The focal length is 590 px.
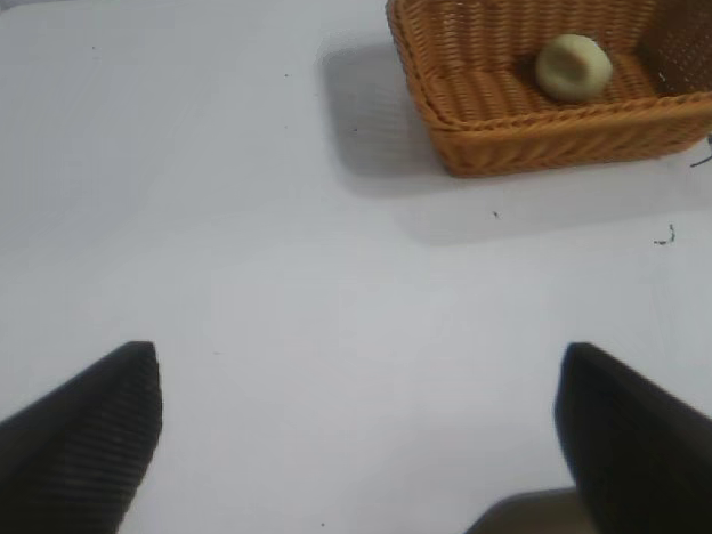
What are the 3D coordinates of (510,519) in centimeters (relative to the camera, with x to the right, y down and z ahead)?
(8.2, 13.3, 31.6)

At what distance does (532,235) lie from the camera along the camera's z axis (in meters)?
0.42

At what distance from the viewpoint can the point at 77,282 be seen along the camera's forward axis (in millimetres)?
416

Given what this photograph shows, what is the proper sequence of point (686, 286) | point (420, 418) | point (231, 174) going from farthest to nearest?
1. point (231, 174)
2. point (686, 286)
3. point (420, 418)

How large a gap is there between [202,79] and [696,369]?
1.482ft

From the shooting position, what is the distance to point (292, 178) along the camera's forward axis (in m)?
0.46

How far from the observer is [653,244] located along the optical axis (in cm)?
41.9

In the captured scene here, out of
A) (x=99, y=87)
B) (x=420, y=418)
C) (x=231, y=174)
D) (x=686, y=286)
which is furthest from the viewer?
(x=99, y=87)

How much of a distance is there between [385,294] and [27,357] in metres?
0.23

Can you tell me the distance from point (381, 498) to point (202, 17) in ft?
1.59

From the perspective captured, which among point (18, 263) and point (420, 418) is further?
point (18, 263)

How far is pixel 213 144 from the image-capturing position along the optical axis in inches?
19.18

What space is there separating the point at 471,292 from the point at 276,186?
0.565 ft

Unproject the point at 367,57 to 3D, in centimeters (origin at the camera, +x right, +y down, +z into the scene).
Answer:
(1.1, -19.7, 55.0)

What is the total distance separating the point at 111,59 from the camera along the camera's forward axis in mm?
554

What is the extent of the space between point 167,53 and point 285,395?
368mm

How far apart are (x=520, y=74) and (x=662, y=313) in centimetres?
24.8

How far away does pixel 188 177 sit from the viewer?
0.47 m

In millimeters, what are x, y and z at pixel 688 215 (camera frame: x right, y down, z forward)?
(245, -38, 433)

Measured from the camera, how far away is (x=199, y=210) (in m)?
0.45

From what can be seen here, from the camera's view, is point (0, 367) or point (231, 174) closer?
point (0, 367)

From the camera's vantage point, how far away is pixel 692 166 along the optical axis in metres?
0.46

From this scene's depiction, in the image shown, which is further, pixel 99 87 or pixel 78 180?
pixel 99 87
